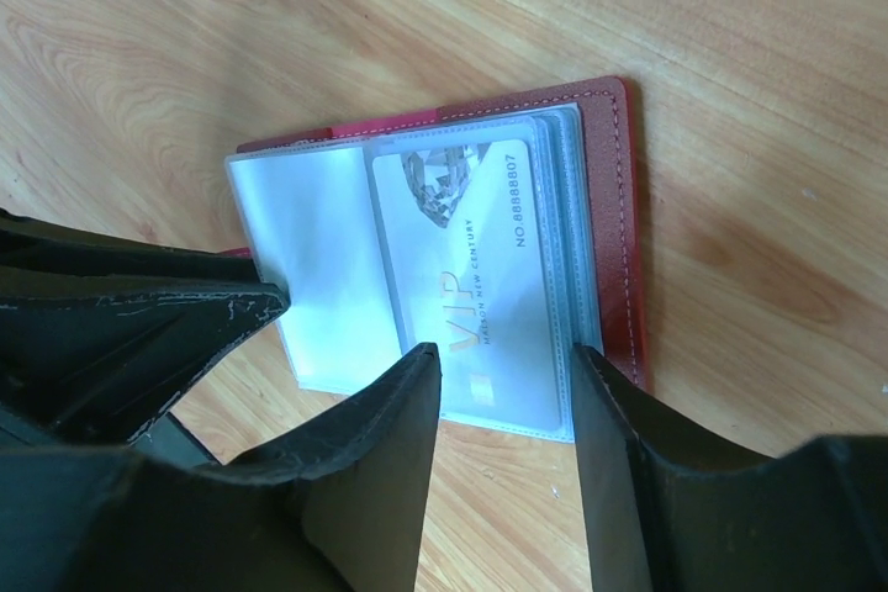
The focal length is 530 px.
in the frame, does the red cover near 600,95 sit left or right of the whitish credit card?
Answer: right
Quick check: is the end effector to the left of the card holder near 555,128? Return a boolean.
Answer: true
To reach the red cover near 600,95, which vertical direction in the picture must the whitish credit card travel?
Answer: up
